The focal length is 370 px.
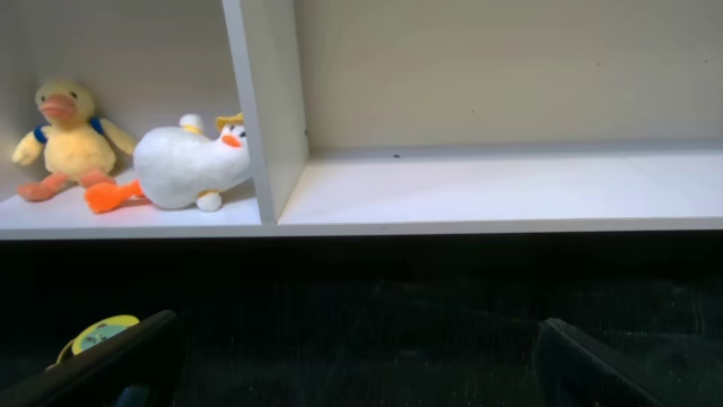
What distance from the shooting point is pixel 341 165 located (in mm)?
434

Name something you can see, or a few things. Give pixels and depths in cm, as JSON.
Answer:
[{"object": "yellow plush duck", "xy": [62, 143], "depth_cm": 39.7}, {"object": "white shelf", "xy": [475, 185], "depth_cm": 37.5}, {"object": "white plush duck", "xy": [185, 164], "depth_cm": 32.3}]

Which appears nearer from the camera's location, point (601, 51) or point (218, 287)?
point (218, 287)

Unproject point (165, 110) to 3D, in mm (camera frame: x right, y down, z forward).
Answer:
(-244, -121, 456)

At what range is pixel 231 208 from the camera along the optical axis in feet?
1.124

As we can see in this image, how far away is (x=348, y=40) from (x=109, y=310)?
0.376 meters

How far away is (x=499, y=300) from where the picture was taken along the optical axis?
0.329 m

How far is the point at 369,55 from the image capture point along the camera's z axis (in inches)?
16.96

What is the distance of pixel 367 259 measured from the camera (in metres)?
0.381

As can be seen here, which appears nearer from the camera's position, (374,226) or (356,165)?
(374,226)

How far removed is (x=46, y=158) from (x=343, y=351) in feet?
1.255

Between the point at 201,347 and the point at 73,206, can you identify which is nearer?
the point at 201,347

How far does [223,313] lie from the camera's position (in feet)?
1.103

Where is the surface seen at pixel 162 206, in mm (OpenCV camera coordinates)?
(-183, -1, 337)

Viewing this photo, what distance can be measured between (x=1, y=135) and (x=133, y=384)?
46.4 cm

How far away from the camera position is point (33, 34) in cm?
41.6

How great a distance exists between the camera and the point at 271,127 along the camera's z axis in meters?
0.317

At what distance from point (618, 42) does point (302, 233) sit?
0.422 meters
